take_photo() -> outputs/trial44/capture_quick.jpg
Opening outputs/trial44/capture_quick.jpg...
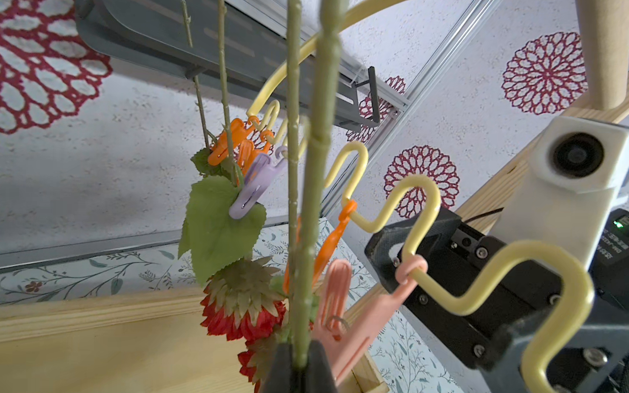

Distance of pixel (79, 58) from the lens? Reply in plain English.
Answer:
From the lens, pixel (79, 58) is about 29.5 centimeters away.
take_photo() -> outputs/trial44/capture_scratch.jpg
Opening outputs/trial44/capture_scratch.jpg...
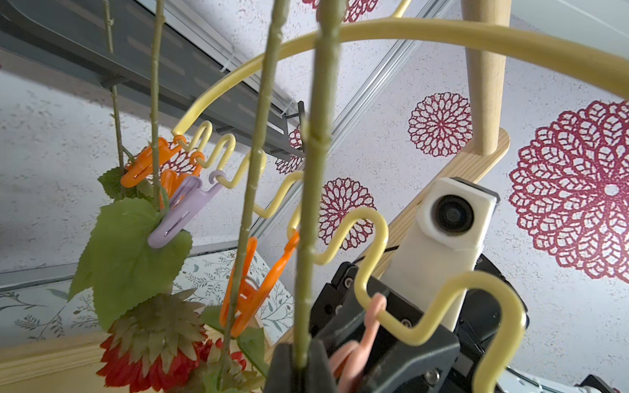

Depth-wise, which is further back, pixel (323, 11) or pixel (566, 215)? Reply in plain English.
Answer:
Looking at pixel (323, 11) and pixel (566, 215), the one further back is pixel (566, 215).
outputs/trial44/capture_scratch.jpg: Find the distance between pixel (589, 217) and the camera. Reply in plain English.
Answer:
Pixel (589, 217) lies at roughly 67.5 centimeters from the camera.
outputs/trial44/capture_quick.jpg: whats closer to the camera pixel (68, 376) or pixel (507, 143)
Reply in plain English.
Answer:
In the comparison between pixel (68, 376) and pixel (507, 143), the closer to the camera is pixel (68, 376).
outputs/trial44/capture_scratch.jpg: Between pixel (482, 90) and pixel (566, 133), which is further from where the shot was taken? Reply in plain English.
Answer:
Depth comparison of pixel (566, 133) and pixel (482, 90): the farther is pixel (566, 133).
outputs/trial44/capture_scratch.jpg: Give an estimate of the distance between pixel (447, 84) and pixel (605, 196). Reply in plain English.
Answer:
The segment joining pixel (447, 84) and pixel (605, 196) has a length of 43.2 centimeters.
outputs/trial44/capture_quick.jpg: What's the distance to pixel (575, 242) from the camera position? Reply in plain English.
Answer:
The range from the camera to pixel (575, 242) is 15.7 centimeters.
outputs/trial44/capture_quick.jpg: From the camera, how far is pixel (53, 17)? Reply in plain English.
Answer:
Measured from the camera, pixel (53, 17) is 26.1 centimeters away.
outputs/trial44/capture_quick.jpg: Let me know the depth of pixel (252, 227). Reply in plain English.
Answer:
Looking through the camera, pixel (252, 227) is about 24.4 centimeters away.
